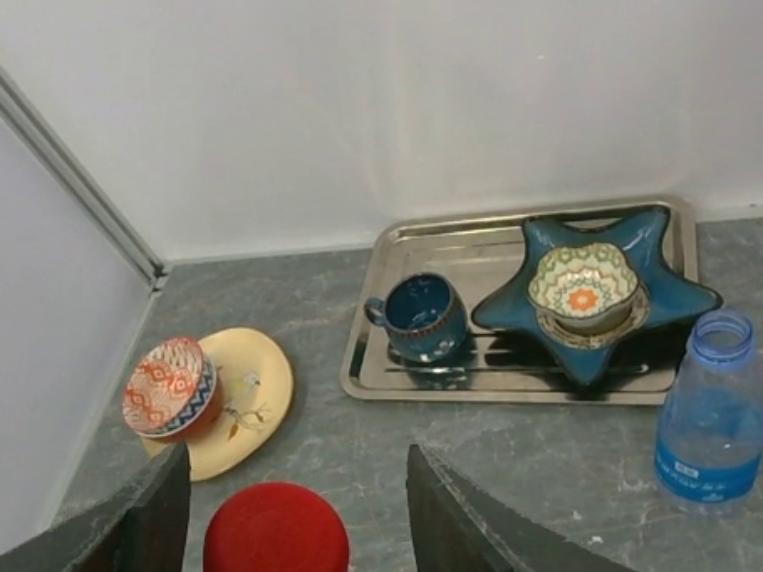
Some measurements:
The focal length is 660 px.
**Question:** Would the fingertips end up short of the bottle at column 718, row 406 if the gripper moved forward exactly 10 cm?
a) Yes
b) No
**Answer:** a)

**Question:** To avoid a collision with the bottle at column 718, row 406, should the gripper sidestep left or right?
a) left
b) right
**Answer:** a)

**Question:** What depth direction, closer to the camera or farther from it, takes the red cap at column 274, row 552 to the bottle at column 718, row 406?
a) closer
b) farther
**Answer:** b)

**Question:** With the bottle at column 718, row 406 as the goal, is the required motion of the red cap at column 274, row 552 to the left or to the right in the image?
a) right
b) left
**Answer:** a)

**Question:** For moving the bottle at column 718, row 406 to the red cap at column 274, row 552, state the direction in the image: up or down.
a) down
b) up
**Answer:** a)

